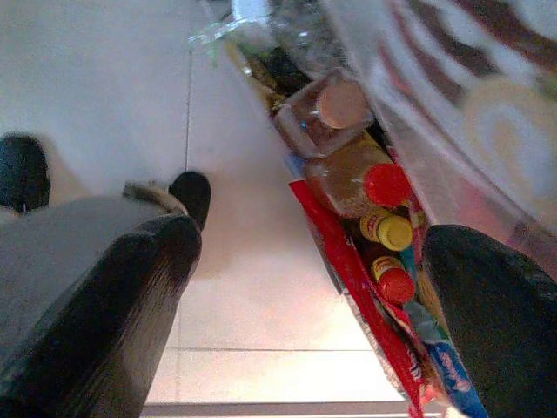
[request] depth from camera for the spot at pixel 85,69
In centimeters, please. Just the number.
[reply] 58.8
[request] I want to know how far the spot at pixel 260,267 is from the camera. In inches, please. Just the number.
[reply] 25.9
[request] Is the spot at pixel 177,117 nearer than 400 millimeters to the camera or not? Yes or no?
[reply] No.
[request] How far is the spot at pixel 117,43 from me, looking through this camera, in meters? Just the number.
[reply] 0.589
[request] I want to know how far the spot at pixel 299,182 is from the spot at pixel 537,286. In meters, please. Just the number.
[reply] 0.301
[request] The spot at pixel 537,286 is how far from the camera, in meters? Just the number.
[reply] 0.065
